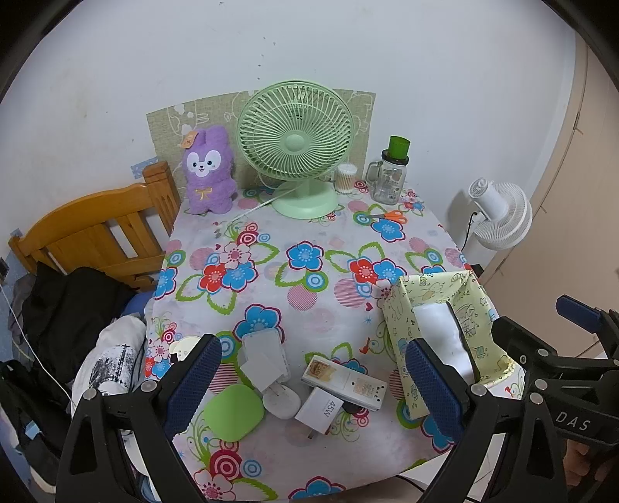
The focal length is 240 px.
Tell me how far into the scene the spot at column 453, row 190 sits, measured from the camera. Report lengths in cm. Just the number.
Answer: 80.9
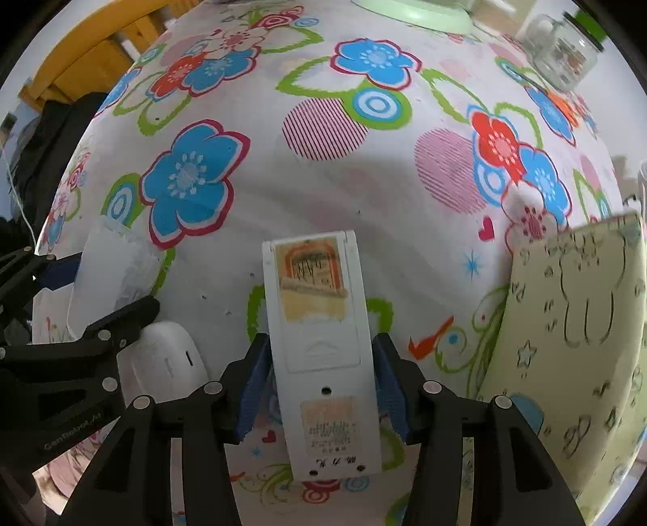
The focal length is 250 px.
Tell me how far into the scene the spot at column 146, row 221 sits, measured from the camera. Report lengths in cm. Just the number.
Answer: 12.4
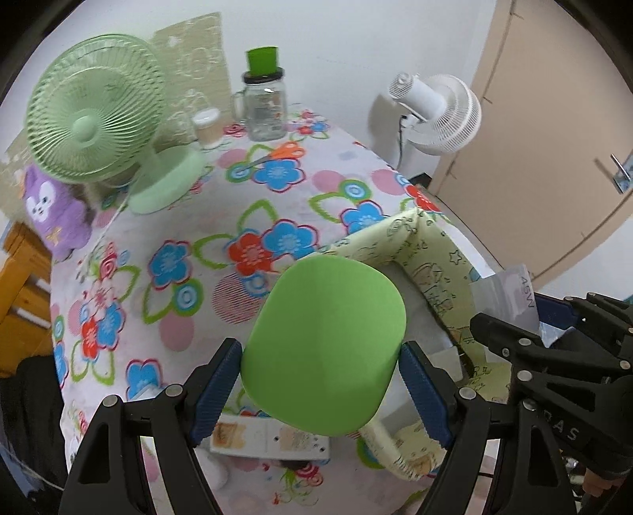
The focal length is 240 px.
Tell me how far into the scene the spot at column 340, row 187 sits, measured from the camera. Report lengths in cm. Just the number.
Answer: 36.0
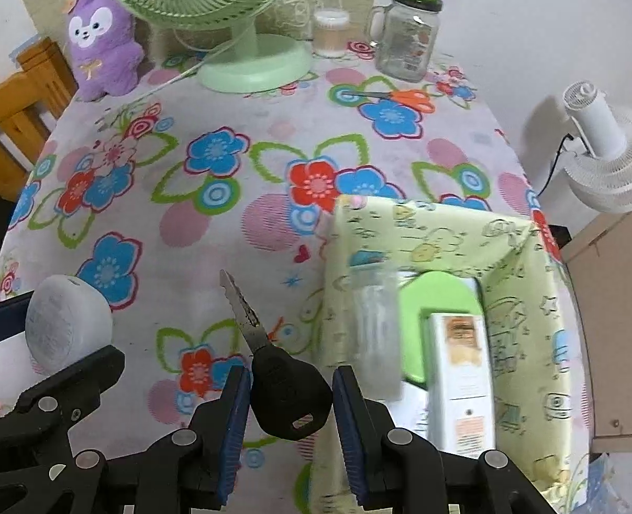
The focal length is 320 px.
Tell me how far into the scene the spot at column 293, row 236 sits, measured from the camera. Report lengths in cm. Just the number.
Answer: 29.7
